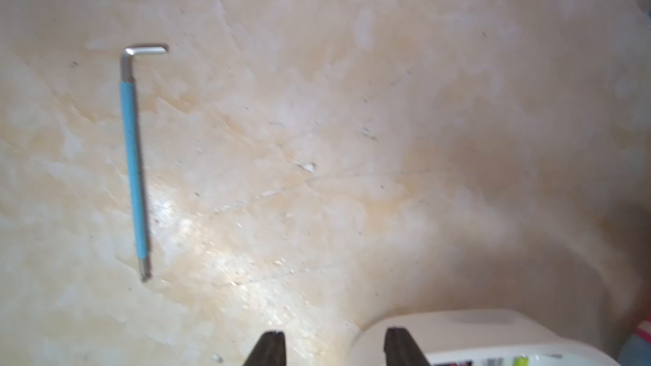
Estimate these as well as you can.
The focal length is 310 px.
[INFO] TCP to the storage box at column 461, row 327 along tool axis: 2.8 in
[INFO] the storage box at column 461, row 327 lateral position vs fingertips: 3.1 in right
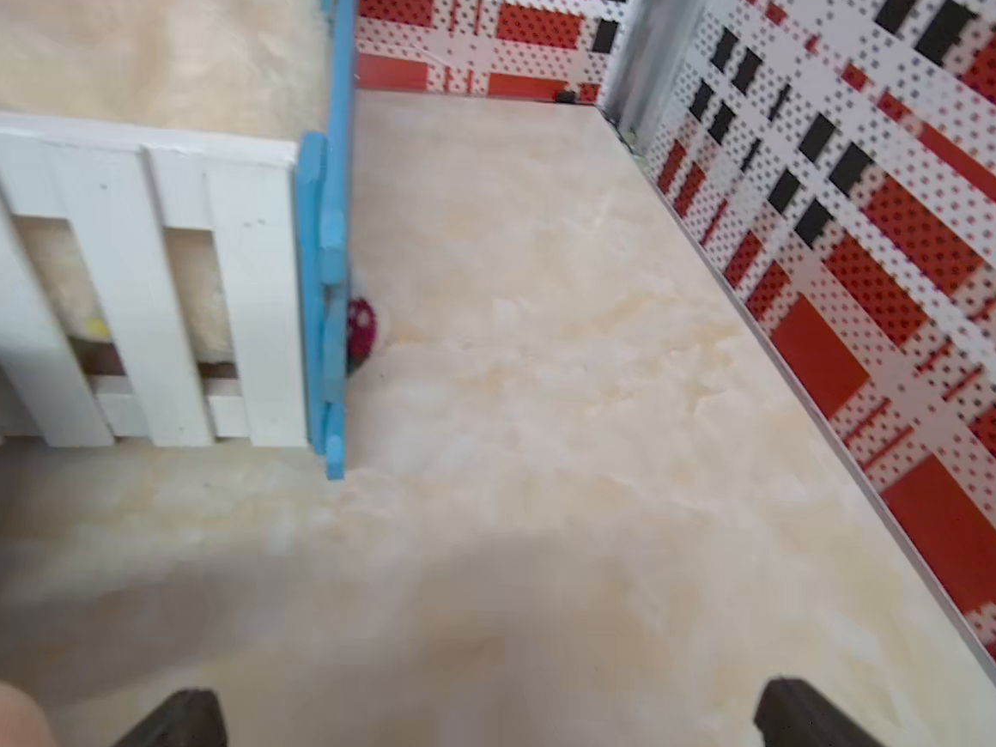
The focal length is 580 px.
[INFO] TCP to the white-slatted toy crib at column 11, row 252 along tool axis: 3.1 in
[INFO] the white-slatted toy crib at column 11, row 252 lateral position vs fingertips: 4.5 in left
